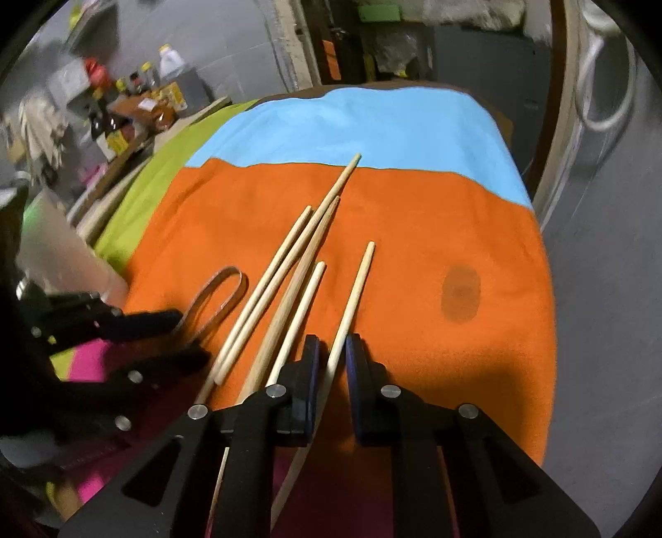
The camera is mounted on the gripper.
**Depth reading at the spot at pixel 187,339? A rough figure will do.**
14 centimeters.

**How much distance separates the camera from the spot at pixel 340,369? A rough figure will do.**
11 centimeters.

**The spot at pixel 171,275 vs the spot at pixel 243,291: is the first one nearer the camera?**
No.

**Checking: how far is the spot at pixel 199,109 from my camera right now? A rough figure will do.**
53 centimeters.

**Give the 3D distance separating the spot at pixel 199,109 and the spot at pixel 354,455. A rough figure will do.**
78 centimeters.

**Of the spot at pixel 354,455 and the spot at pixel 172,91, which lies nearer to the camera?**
The spot at pixel 354,455.

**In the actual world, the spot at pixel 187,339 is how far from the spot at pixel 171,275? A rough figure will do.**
6 centimeters.

